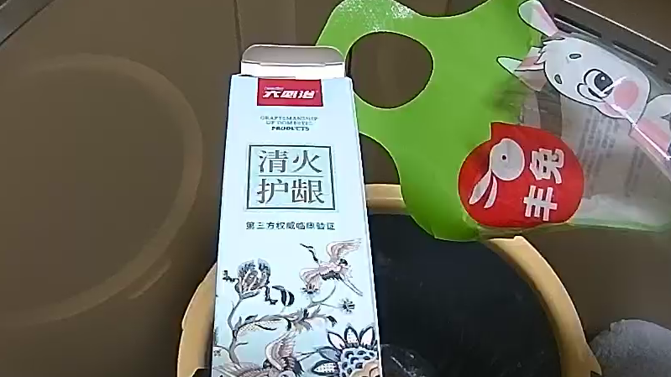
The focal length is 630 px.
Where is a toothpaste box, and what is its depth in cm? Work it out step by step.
Location: (294, 278)
Endpoints: (213, 284), (373, 275)
Size in pixels = sqrt((373 - 213)^2 + (284 - 275)^2) = 160 px
Real size: about 3.7 cm
Depth = focal length * real size / size in pixels = 630 * 3.7 / 160 = 14.6 cm
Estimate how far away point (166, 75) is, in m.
0.328
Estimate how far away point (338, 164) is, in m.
0.163
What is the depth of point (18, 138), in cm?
24.5
